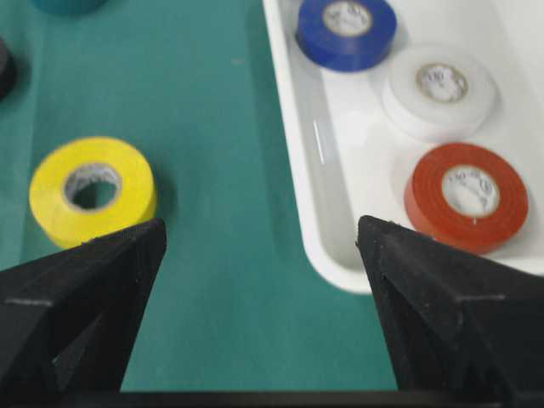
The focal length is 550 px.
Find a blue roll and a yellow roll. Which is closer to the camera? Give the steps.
Blue roll: pixel (346, 36), depth ≈ 39.6 cm
Yellow roll: pixel (83, 161), depth ≈ 34.0 cm
Depths: 34.0 < 39.6
Closer to the camera: yellow roll
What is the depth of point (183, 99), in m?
0.39
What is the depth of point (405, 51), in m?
0.40
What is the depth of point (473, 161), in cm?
35.5
